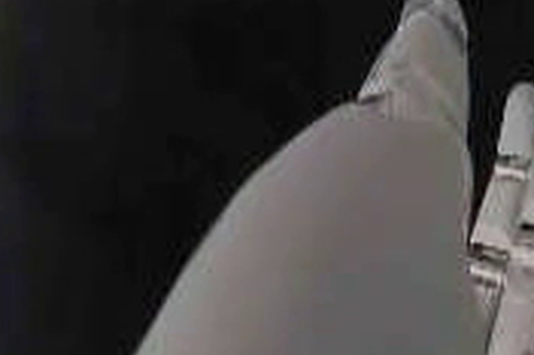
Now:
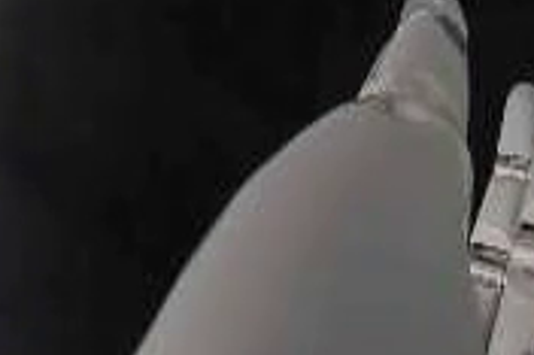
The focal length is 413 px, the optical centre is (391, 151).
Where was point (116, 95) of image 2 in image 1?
[125, 100]
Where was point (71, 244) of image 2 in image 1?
[73, 243]
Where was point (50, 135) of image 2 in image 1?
[56, 133]
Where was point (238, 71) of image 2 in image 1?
[246, 87]
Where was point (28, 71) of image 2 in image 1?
[37, 67]
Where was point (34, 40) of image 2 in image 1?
[44, 37]
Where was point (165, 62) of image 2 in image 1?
[174, 72]
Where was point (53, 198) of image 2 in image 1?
[57, 196]
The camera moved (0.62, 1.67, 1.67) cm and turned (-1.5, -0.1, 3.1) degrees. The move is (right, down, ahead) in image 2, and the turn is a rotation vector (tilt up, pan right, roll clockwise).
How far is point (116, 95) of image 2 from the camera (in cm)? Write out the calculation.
Same point in image 1: (125, 100)
Lens distortion: too large to triangulate
Depth ≈ 72.3 cm
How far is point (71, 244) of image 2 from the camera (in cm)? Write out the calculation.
Same point in image 1: (73, 243)
Lens distortion: too large to triangulate
Depth ≈ 65.9 cm
